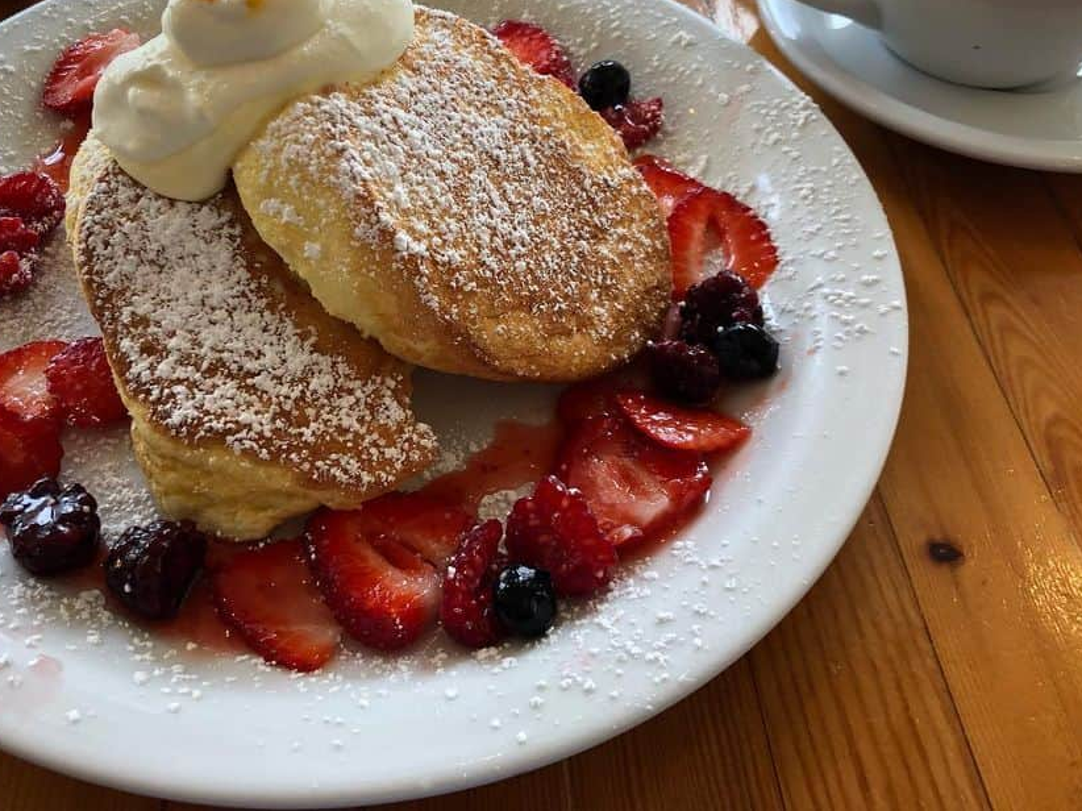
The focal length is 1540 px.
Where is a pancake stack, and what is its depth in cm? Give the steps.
Pixel: (365, 277)
Edge pixels: (121, 391), (624, 153)
Span in pixels = √((624 − 121)² + (391 − 153)²) = 556 px
Physical span ≈ 12.5 cm
Depth = focal length × physical span / span in pixels = 1540 × 12.5 / 556 = 34.6 cm
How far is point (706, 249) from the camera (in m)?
0.393
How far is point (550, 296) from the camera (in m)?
0.355
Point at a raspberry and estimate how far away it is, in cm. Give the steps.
Pixel: (561, 539)
Edge pixels: (525, 497), (602, 586)
Span in pixels = √((602 − 525)² + (586 − 497)²) = 118 px
Physical span ≈ 2.4 cm
Depth = focal length × physical span / span in pixels = 1540 × 2.4 / 118 = 31.3 cm
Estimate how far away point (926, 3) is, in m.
0.408
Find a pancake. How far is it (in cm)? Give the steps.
Pixel: (463, 212)
Edge pixels: (267, 128), (665, 302)
Span in pixels = √((665 − 267)² + (302 − 128)²) = 434 px
Physical span ≈ 10.0 cm
Depth = focal length × physical span / span in pixels = 1540 × 10.0 / 434 = 35.5 cm
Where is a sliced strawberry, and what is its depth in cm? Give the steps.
Pixel: (385, 564)
Edge pixels: (345, 629), (427, 497)
Span in pixels = √((427 − 345)² + (629 − 497)²) = 155 px
Physical span ≈ 3.3 cm
Depth = focal length × physical span / span in pixels = 1540 × 3.3 / 155 = 32.8 cm
